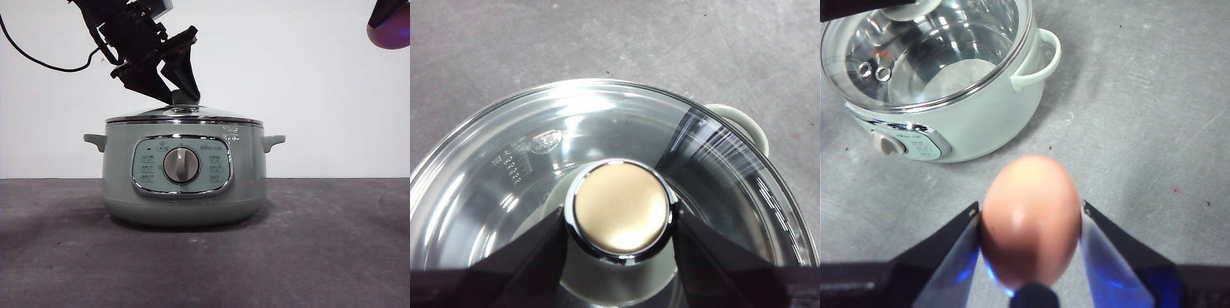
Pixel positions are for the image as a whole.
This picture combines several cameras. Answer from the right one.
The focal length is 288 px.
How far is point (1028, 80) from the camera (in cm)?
29.3
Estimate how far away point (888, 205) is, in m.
0.38
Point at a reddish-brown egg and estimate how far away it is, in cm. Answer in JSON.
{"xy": [1031, 237], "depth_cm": 10.2}
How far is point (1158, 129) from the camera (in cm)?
37.8
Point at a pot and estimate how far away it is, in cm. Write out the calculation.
Position in the image: (980, 122)
Opposite edges: (829, 81), (1045, 81)
Size in pixels = 1045 - 829 = 216 px
Actual size ~ 24.1 cm
Distance from the camera = focal length * actual size / size in pixels = 288 * 24.1 / 216 = 32.1 cm
